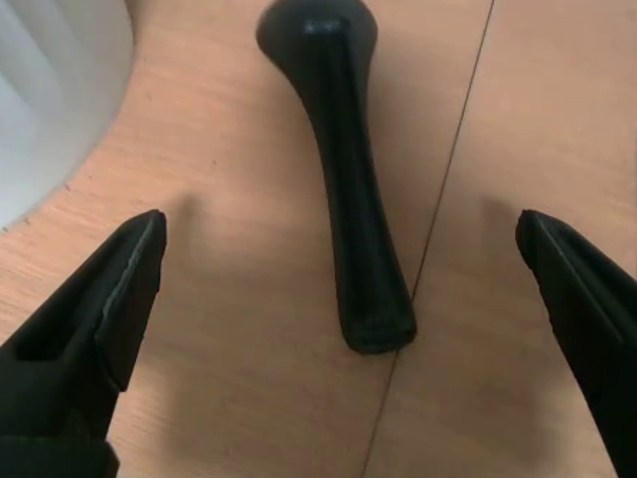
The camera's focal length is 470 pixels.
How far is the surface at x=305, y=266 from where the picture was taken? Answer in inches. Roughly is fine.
7 inches
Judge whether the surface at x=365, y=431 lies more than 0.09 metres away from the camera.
yep
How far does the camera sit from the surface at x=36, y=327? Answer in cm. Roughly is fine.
8 centimetres
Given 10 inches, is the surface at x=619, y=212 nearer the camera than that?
yep
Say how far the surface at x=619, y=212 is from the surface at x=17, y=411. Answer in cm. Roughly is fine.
19 centimetres
